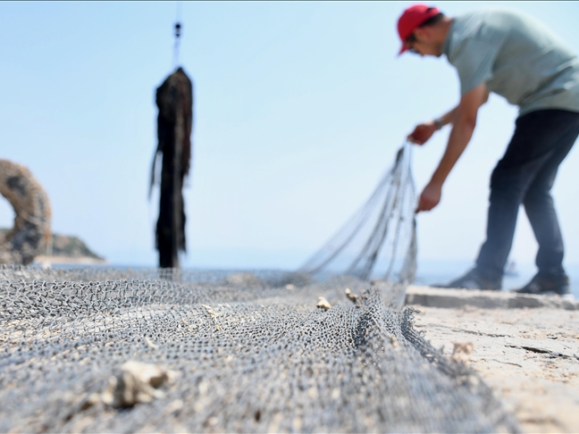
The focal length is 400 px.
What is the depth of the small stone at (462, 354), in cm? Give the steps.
Opposite edges: (451, 352), (472, 352)
Physical span ~ 5.9 cm
Apparent span = 472 - 451 = 21 px
Depth = focal length * physical span / apparent span = 400 * 5.9 / 21 = 112.4 cm
